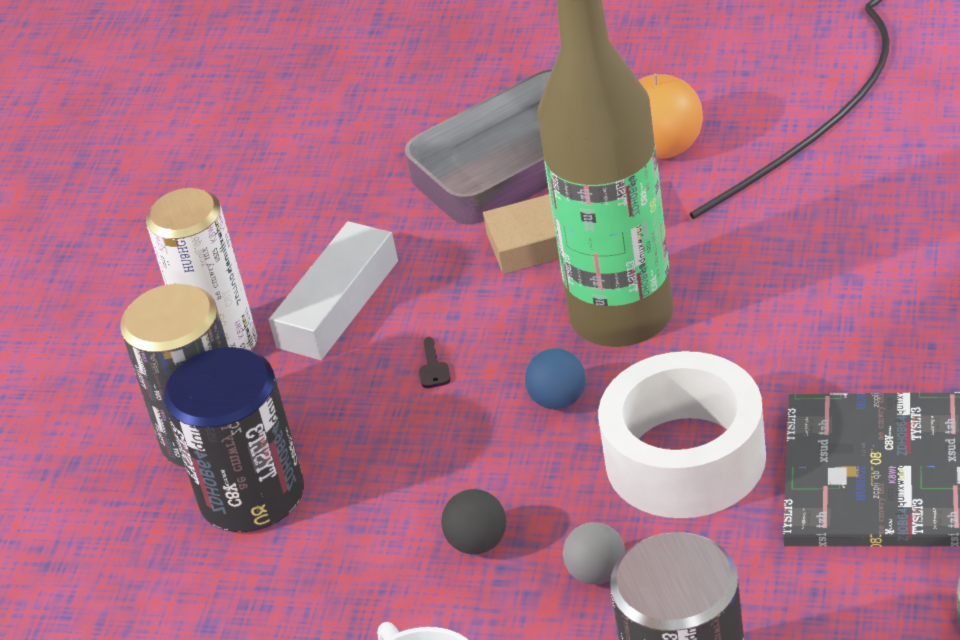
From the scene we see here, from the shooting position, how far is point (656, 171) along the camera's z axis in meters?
1.571

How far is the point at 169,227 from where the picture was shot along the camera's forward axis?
1.598 metres

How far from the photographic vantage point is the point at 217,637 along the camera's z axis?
149.5cm

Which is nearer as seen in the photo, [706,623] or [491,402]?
[706,623]

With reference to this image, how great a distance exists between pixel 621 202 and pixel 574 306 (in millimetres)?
113

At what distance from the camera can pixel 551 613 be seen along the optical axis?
147.1cm

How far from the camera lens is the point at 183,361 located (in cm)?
153.8

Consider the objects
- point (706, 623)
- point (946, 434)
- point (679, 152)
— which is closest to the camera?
point (706, 623)

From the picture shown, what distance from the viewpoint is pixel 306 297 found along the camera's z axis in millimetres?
1683

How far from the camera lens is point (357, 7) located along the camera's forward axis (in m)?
2.000

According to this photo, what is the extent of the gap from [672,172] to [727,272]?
126 millimetres

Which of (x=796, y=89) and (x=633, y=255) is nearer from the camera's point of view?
(x=633, y=255)

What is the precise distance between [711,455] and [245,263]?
1.484 ft

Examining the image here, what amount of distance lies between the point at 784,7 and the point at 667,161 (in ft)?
0.703

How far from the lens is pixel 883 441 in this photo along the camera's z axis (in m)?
1.525

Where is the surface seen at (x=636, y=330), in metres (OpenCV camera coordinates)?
(0.111, 0.007, 1.633)

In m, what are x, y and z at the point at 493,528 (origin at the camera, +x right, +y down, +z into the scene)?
(0.009, 0.135, 1.492)

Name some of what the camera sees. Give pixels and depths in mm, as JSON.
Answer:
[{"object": "ball", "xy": [592, 552], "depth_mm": 1457}]
